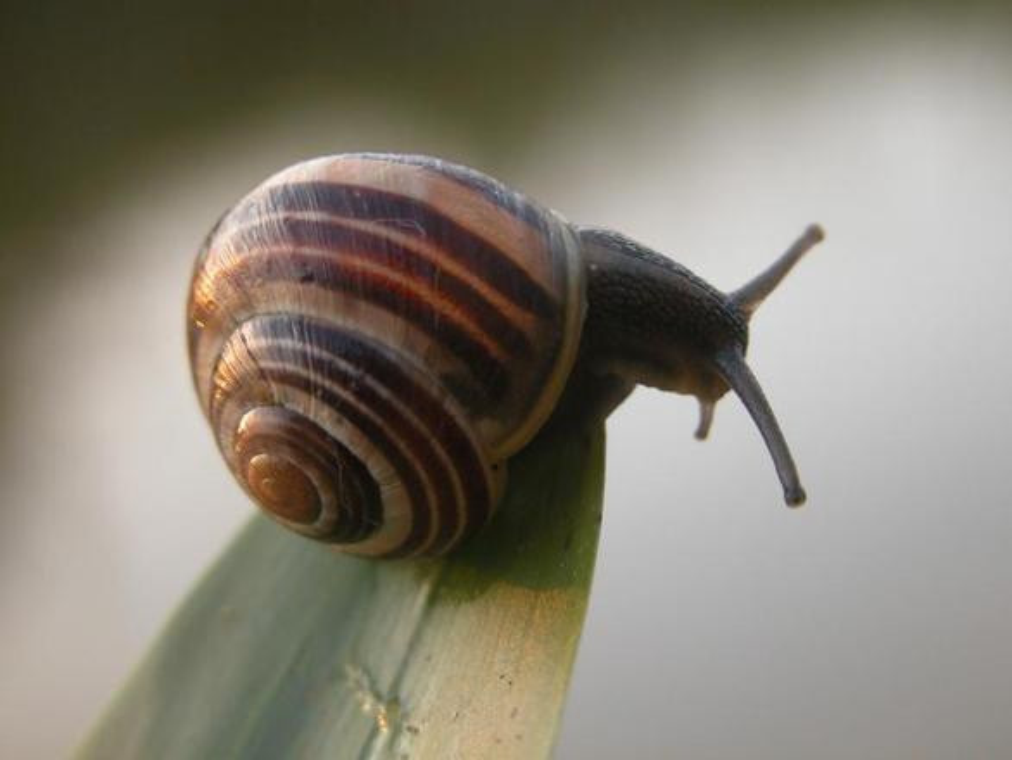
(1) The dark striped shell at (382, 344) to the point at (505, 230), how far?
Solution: Around 8 mm.
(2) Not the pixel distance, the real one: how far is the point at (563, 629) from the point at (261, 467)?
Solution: Around 17 mm.
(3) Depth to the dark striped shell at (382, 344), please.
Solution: Around 68 mm.
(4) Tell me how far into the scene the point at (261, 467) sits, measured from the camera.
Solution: Around 69 mm.
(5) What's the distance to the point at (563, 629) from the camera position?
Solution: Around 63 mm.
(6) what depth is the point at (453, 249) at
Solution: Around 68 mm.
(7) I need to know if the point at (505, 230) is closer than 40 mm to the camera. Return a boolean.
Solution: False
